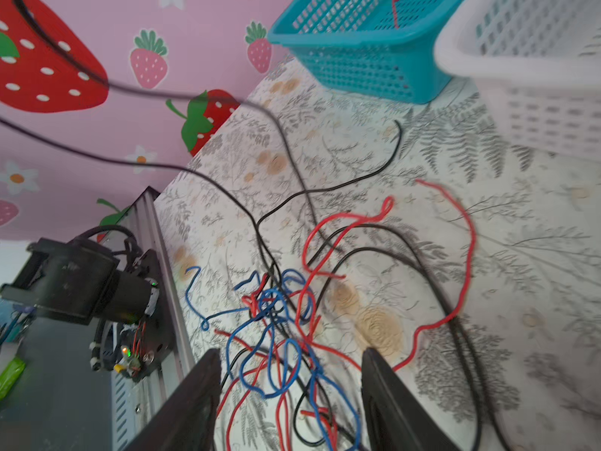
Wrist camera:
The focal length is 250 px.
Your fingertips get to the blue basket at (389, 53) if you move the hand 0.096m right, 0.111m up and 0.216m forward.
